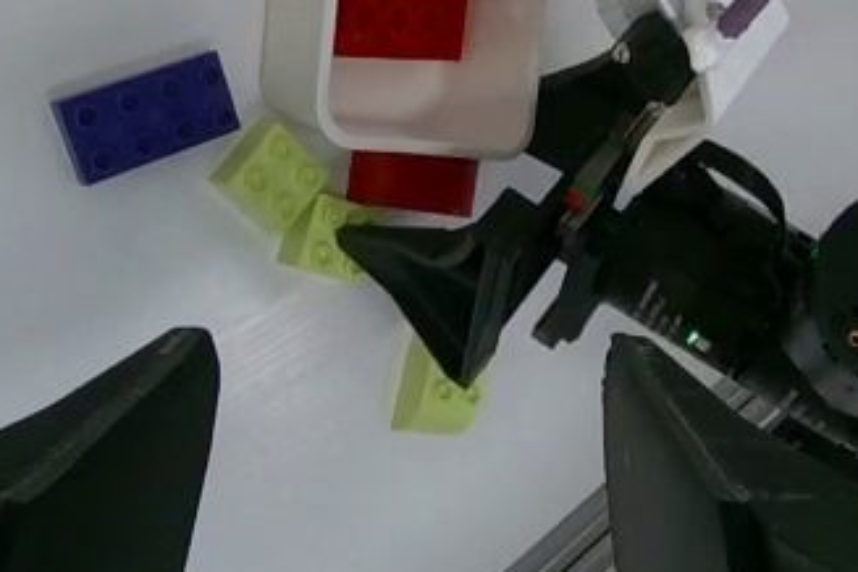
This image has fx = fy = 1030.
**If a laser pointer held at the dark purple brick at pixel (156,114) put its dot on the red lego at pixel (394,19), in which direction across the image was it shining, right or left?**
Right.

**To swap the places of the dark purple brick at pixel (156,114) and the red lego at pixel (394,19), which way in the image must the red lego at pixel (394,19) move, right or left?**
Left.

